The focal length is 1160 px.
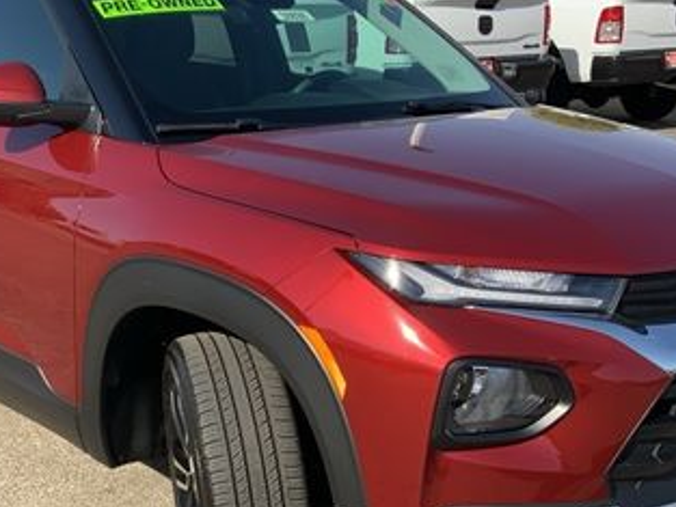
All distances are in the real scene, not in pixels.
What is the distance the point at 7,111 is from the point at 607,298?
156cm

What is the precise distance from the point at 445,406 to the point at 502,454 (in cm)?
16

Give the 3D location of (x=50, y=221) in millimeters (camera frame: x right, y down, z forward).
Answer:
(-768, -87, 3073)

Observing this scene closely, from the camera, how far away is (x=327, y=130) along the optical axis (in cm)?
311

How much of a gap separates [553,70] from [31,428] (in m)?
9.26

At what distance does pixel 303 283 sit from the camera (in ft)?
7.99

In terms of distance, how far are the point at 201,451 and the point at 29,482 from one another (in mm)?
1419

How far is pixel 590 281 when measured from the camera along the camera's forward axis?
2.40 m

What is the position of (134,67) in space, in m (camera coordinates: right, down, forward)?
(-0.55, -0.50, 3.15)

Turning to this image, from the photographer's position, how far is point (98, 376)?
9.81 feet

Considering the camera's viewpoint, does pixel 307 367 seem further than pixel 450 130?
No

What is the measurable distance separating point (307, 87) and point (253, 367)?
112cm

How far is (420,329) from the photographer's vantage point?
2286 mm

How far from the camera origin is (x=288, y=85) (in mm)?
3433

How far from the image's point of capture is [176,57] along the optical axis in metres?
3.28

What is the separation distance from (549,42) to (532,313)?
1109 centimetres

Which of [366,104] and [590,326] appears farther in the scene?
[366,104]

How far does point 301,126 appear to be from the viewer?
10.4 ft

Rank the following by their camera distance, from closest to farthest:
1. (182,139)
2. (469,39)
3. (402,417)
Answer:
(402,417) → (182,139) → (469,39)

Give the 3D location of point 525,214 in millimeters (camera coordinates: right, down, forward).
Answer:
(399, -82, 2498)

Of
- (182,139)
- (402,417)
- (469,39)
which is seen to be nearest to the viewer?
(402,417)

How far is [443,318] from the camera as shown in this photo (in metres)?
2.30
